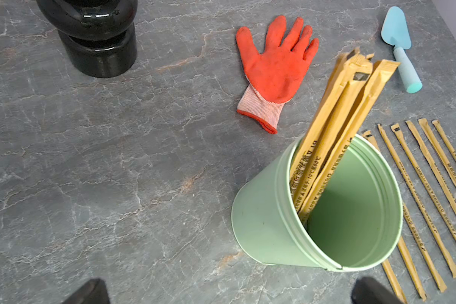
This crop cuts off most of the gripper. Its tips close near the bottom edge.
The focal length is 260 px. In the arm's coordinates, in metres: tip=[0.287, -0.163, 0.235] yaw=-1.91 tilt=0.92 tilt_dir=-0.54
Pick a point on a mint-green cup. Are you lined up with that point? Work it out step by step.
Mint-green cup: pixel (271, 239)
Where the gripper would land if it went straight down: (176, 279)
Gap right in the image ≈ 0.071 m
Gap up in the image ≈ 0.031 m
Image right, in the arm's axes = (cos(yaw), sin(yaw)) = (cos(-1.91), sin(-1.91)) = (-0.333, -0.943)
Image up, in the arm's axes = (-sin(yaw), cos(yaw)) = (0.943, -0.333)
Move = gap right × image right + gap up × image up = 0.071 × (-0.333, -0.943) + 0.031 × (0.943, -0.333) = (0.006, -0.077) m
New position = tip + move = (0.287, -0.163) + (0.006, -0.077) = (0.293, -0.240) m
Distance to move = √(0.006² + (-0.077)²) = 0.077 m
Lined up (within 0.02 m)? 0.077 ≥ 0.02, so no
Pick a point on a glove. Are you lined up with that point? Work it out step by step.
Glove: pixel (276, 69)
Where the gripper would land if it went straight down: (176, 279)
Gap right in the image ≈ 0.137 m
Gap up in the image ≈ 0.290 m
Image right, in the arm's axes = (cos(yaw), sin(yaw)) = (cos(-1.91), sin(-1.91)) = (-0.333, -0.943)
Image up, in the arm's axes = (-sin(yaw), cos(yaw)) = (0.943, -0.333)
Move = gap right × image right + gap up × image up = 0.137 × (-0.333, -0.943) + 0.290 × (0.943, -0.333) = (0.228, -0.226) m
New position = tip + move = (0.287, -0.163) + (0.228, -0.226) = (0.515, -0.389) m
Distance to move = √(0.228² + (-0.226)²) = 0.321 m
Lined up (within 0.02 m)? 0.321 ≥ 0.02, so no
